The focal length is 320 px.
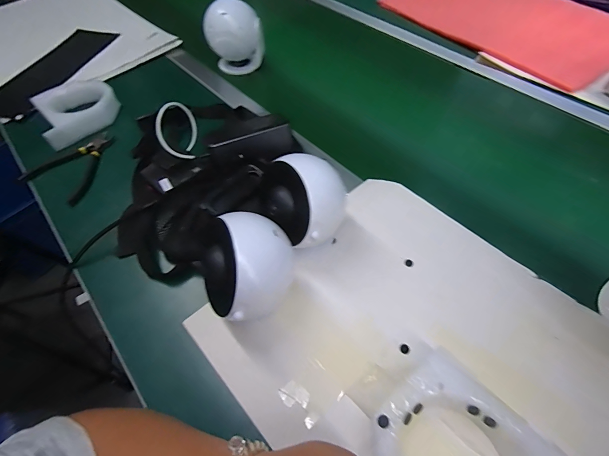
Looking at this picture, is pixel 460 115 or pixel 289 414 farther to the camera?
pixel 460 115

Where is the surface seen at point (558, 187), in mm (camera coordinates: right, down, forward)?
(770, -123, 980)

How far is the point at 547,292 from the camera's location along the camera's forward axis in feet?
1.247

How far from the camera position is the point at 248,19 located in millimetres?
621

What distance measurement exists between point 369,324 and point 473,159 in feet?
3.252

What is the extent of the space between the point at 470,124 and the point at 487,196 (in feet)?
0.834

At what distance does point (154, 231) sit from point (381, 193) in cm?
32.1

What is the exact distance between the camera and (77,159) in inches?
21.07

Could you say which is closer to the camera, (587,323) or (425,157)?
(587,323)

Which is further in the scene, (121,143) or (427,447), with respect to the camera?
(121,143)

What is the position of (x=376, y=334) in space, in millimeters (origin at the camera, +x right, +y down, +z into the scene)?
(80, 120, 360)

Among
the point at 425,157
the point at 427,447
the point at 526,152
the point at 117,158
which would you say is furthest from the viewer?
the point at 425,157

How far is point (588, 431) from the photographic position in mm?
307

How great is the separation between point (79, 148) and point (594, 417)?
0.764 meters

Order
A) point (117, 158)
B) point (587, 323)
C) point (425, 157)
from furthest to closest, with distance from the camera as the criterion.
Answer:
point (425, 157) > point (117, 158) > point (587, 323)

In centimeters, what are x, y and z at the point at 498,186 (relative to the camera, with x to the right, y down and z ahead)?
(65.9, -14.2, 109.8)

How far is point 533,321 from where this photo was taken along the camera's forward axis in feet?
1.206

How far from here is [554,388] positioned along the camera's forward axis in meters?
0.331

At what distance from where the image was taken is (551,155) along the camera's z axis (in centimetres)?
99.2

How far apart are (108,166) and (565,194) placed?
1.187 m

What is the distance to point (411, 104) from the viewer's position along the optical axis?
45.01 inches

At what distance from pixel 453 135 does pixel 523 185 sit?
0.280 meters

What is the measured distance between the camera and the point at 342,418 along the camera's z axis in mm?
308
